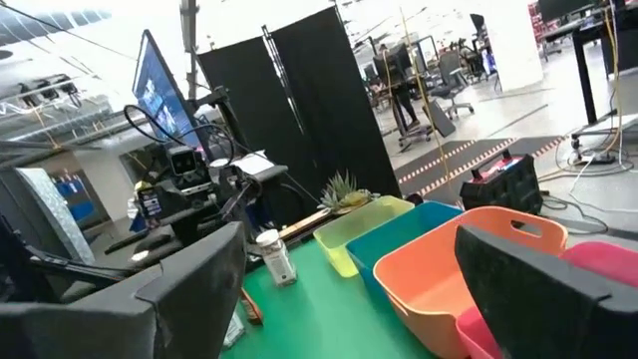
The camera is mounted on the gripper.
need the TCP aimed at the orange bin seen at (417,272), camera frame up or down?
A) down
B) up
Answer: A
if the hand moves 6 in straight ahead, does it still fall short of the orange bin seen at (417,272)
A) No
B) Yes
Answer: B
sideways offset the orange bin seen at (417,272) vs gripper
A) left by 5 in
B) right by 5 in
Answer: B
